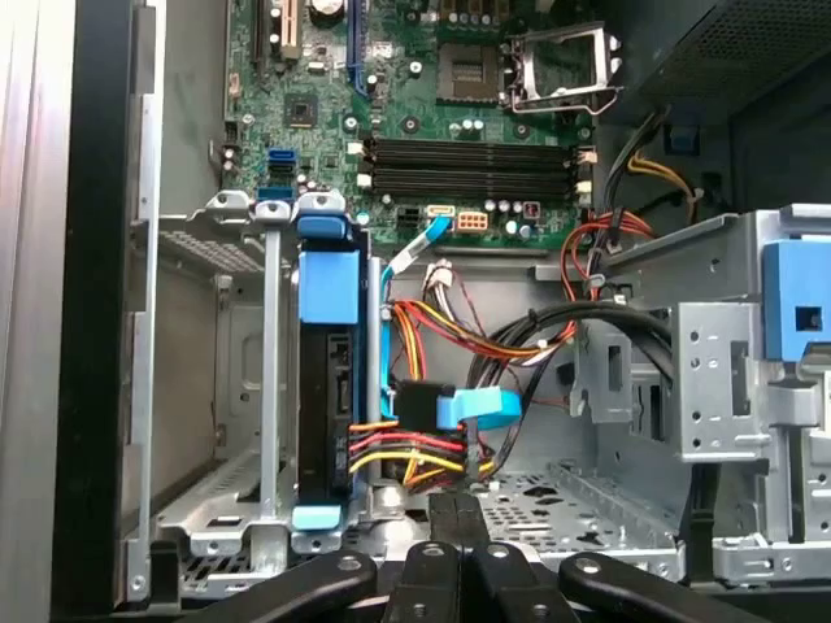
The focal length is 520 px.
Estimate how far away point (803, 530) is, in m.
0.198
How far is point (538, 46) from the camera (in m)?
0.356
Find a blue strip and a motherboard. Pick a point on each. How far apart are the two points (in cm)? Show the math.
Blue strip: pixel (307, 518), depth ≈ 18.1 cm
Motherboard: pixel (370, 100), depth ≈ 34.7 cm
Gap across the image ≈ 21.8 cm
Depth gap = 34.7 − 18.1 = 16.6 cm
Straight-line distance = √(gap across the image² + depth gap²) = √(21.8² + 16.6²) = 27.4 cm
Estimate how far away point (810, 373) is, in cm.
20.3
